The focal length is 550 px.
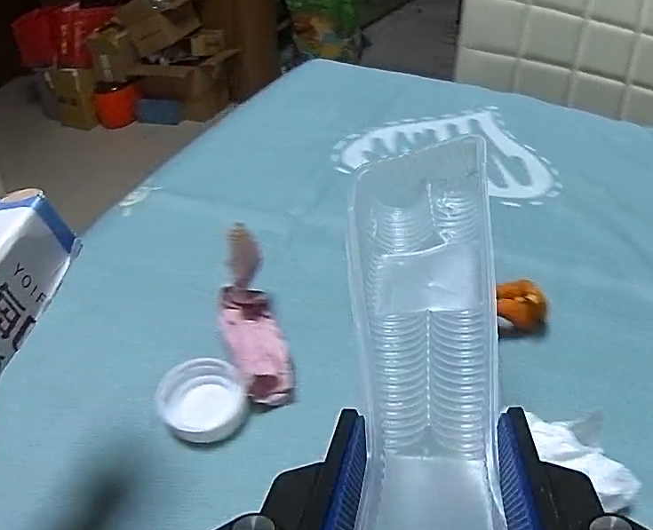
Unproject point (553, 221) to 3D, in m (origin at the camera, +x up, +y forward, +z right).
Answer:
(0.030, 0.338, 0.148)

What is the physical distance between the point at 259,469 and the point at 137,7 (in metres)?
2.231

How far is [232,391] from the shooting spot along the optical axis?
0.791ft

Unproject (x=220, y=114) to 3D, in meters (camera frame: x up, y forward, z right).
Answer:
(0.645, 2.280, -0.469)

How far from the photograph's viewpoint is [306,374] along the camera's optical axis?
0.840 feet

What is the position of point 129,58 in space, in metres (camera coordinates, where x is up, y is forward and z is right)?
(0.876, 2.131, -0.871)

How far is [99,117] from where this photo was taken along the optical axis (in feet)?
7.481

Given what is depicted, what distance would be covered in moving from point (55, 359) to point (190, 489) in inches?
4.54

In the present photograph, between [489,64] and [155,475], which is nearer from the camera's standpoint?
[155,475]

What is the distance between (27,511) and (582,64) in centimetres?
63.2

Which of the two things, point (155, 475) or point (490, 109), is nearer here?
point (155, 475)

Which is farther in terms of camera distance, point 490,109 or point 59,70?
point 59,70

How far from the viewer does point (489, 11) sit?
550 millimetres

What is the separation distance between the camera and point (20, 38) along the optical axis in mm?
2210

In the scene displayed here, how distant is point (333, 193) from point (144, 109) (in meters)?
2.151

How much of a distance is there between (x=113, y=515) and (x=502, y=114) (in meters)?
0.434

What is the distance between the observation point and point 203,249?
33.3cm

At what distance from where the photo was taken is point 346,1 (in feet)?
7.921

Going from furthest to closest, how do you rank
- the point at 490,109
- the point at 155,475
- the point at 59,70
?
the point at 59,70 → the point at 490,109 → the point at 155,475

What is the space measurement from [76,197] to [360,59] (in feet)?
5.158

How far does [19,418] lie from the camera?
24.2cm

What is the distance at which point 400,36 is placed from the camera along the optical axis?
3.015 m

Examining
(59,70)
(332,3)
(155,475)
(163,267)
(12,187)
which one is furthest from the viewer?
(332,3)
